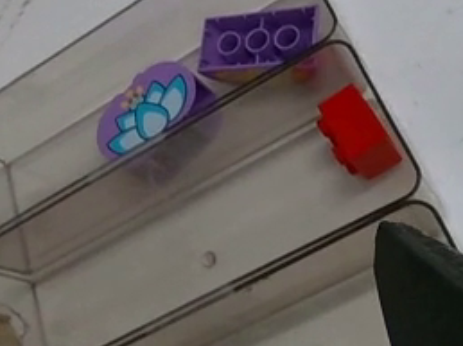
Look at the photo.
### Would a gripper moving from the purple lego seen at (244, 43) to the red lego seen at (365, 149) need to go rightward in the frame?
yes

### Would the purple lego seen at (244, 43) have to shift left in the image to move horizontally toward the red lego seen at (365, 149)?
no

